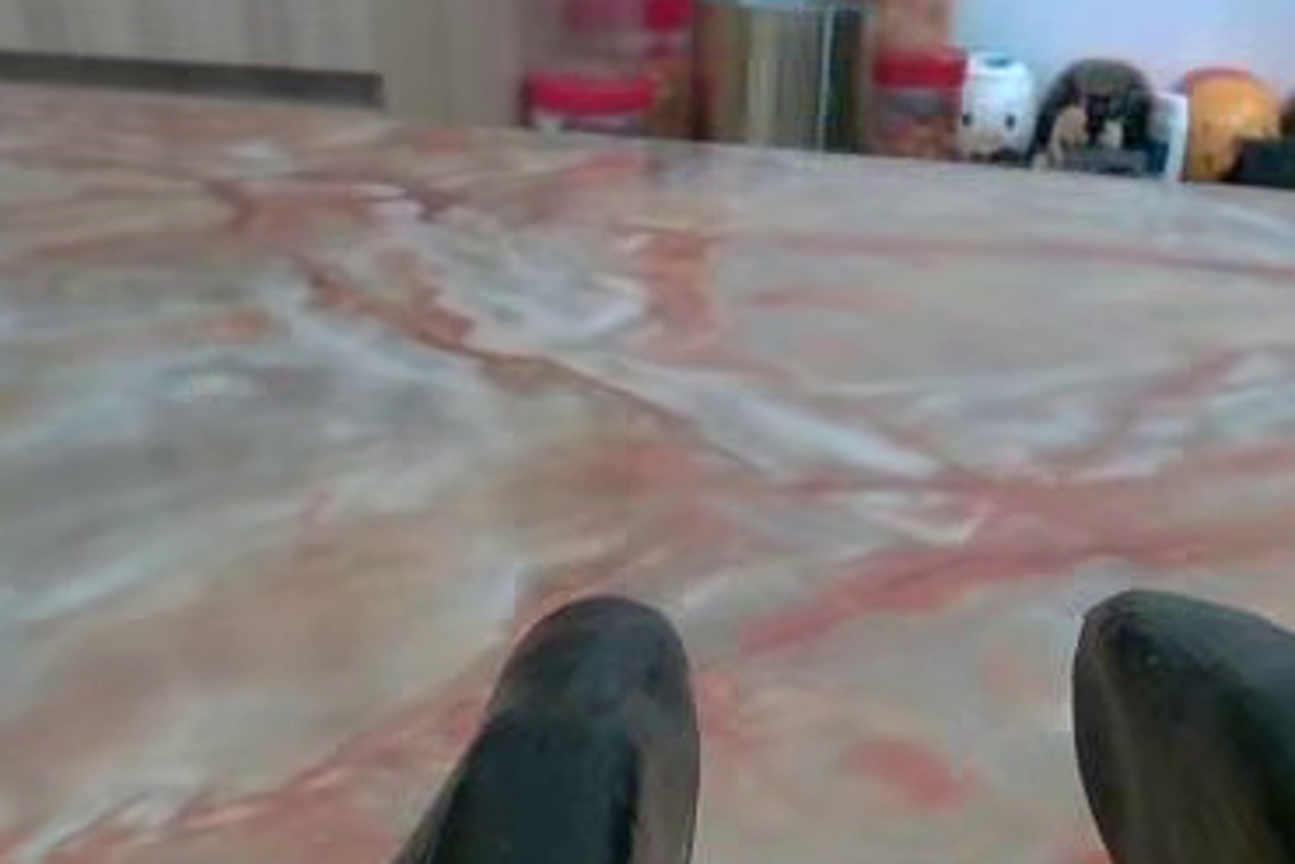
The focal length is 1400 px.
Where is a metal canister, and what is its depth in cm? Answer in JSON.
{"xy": [782, 47], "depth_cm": 108.5}
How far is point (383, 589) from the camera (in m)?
0.344
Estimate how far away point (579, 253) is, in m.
0.584
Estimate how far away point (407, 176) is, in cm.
68.8
